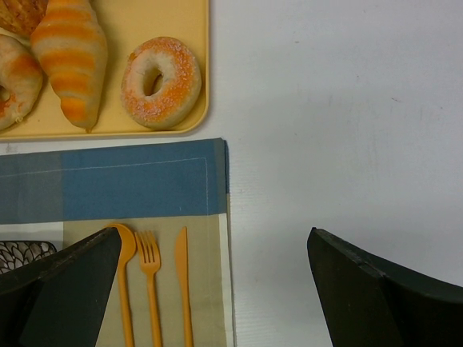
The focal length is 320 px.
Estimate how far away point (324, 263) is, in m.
0.125
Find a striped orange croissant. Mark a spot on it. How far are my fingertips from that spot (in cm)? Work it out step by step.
Where the fingertips would meet: pixel (211, 234), depth ≈ 14.9 cm
Striped orange croissant: pixel (69, 45), depth ≈ 31.2 cm
Forward = object depth - fingertip depth = 31.2 - 14.9 = 16.3 cm
Right of the fingertips ≈ -14.3 cm
Down from the fingertips ≈ -16.6 cm
Total distance = sqrt(forward^2 + right^2 + down^2) = sqrt(16.3^2 + (-14.3)^2 + (-16.6)^2) = 27.3 cm
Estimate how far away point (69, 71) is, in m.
0.318
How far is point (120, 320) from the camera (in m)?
0.336
